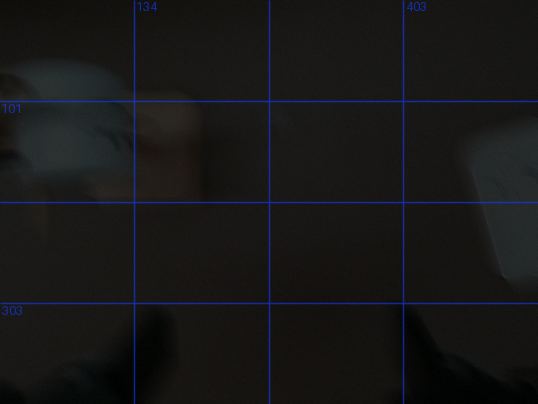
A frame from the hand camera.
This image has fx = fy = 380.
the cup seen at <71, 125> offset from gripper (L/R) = 0.171 m to the left.
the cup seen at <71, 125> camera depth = 0.286 m.
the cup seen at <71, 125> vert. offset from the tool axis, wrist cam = 0.088 m up.
